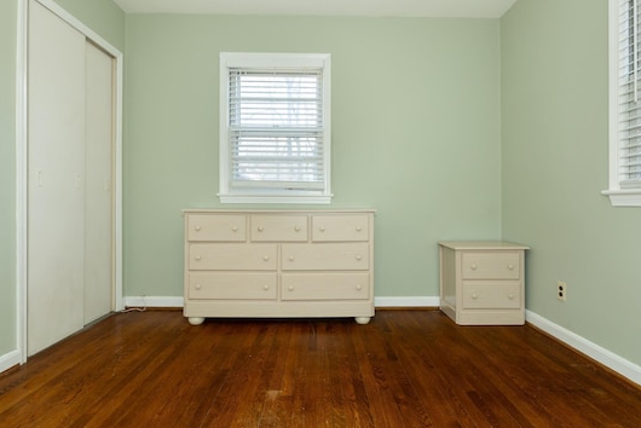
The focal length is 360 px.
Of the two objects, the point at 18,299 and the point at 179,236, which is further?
the point at 179,236

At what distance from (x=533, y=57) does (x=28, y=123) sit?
11.3ft

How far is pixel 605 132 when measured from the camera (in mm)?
2035

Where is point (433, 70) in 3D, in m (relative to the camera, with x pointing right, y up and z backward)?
(1.00, 1.27, -3.16)

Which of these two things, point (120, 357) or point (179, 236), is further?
point (179, 236)

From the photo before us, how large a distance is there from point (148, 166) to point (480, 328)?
3019 mm

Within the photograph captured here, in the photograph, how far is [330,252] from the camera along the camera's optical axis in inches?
109

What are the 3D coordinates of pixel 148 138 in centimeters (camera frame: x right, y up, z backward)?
(-150, 66, -315)

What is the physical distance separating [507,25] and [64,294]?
402 cm

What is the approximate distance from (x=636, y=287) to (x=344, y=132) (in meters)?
2.23

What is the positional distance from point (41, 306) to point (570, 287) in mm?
3379

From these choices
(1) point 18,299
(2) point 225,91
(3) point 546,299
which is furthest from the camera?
(2) point 225,91

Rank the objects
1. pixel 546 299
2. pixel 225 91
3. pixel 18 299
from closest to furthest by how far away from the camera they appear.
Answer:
pixel 18 299 < pixel 546 299 < pixel 225 91

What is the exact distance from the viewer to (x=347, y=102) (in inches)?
124

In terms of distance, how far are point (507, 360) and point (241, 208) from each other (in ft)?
7.35

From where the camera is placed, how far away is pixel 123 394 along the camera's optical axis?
1.77 meters

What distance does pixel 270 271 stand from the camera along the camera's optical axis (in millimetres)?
2757

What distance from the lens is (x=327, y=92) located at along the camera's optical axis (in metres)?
3.13

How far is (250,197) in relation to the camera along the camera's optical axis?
3124 mm

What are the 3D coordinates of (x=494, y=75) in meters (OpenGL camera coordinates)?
(1.55, 1.24, -3.17)

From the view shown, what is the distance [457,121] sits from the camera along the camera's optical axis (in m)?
3.18

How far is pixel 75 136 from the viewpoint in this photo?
2584 mm

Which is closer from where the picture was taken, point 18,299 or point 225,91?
point 18,299
